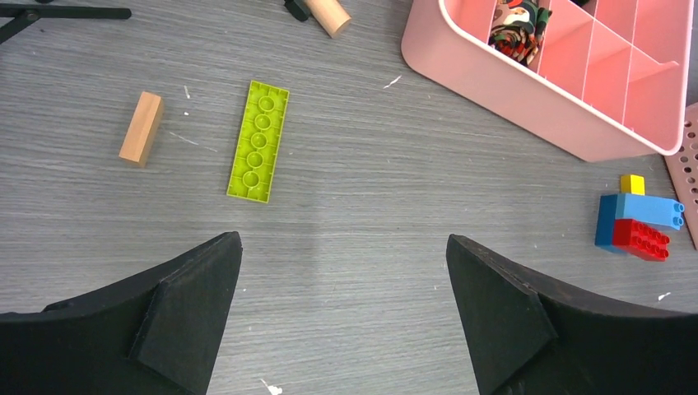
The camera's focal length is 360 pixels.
Robot, is the pink divided tray @ (597, 96) under 70 cm from your finger tips?
Yep
How far are the tips of the gripper jaws from the wooden block @ (146, 118)? Answer in cm. Leave out the unit.
18.4
How far does the hand need to go straight ahead to be even with the red block @ (640, 240)? Answer in cm. Leave out the unit.
13.1
Tell me whether the red block @ (640, 240) sits left of the fingers.
Nope
